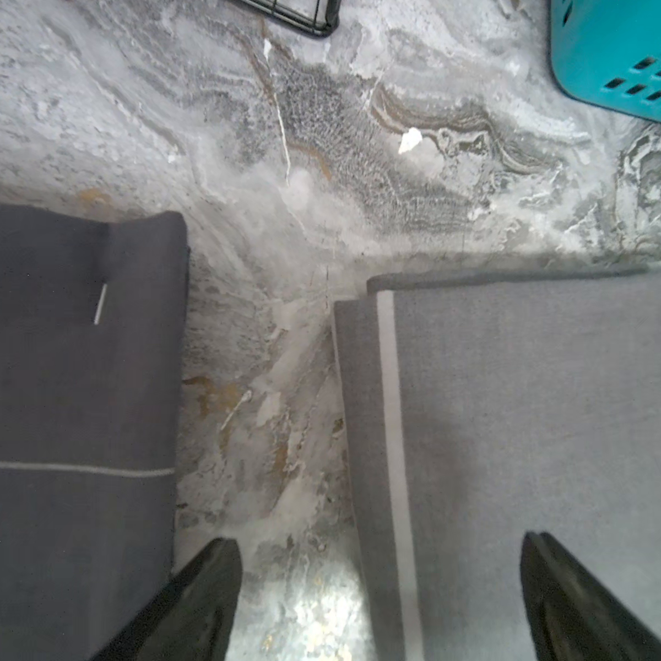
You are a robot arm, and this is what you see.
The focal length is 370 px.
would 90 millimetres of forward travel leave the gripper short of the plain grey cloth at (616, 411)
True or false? false
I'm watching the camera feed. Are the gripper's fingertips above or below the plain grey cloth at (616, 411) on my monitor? below
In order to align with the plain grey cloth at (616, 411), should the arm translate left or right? right
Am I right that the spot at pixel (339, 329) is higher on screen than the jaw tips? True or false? true
